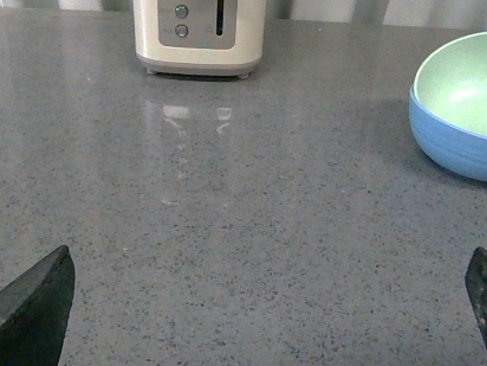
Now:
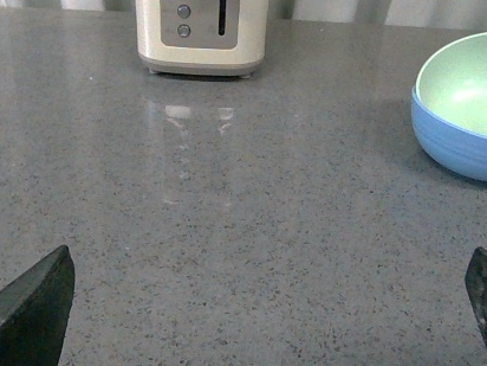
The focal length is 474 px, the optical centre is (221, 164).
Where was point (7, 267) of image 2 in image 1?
[4, 268]
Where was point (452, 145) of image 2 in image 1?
[450, 144]
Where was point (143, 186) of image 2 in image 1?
[141, 187]
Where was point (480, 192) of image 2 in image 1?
[478, 192]
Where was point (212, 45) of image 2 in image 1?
[210, 45]
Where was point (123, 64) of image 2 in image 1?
[121, 64]
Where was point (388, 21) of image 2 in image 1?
[386, 21]
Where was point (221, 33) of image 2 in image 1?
[219, 33]
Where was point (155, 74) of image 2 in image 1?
[153, 74]
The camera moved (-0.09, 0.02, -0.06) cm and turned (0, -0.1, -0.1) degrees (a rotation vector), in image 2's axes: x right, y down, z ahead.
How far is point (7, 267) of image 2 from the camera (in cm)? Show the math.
In image 1: (4, 268)
Lens distortion: small
With the camera's turn undone = (4, 268) rotated by (0, 0.1, 0.1) degrees = (5, 268)
Parallax in x = 5 - 7 = -2 px, too small to triangulate
Depth by eye ~ 29.5 cm
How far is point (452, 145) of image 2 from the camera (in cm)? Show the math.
In image 1: (450, 144)
Lens distortion: small
With the camera's turn undone = (450, 144) rotated by (0, 0.1, 0.1) degrees = (451, 144)
Parallax in x = 451 - 452 = -1 px, too small to triangulate
Depth by eye ~ 36.5 cm
